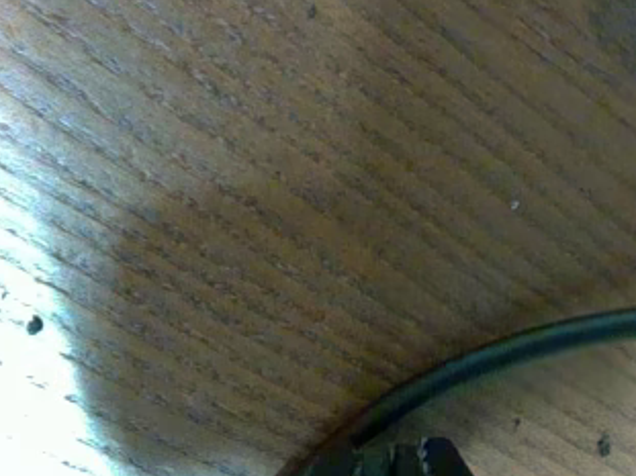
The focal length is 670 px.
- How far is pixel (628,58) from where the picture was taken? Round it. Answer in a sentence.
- I'd estimate 4 in.
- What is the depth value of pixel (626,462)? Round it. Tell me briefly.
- Approximately 4 in.
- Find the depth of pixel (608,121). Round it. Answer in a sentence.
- The camera is 4 in from pixel (608,121).
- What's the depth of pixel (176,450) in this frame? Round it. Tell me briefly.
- 4 in or so.
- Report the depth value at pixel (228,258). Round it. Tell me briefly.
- Somewhere near 4 in.
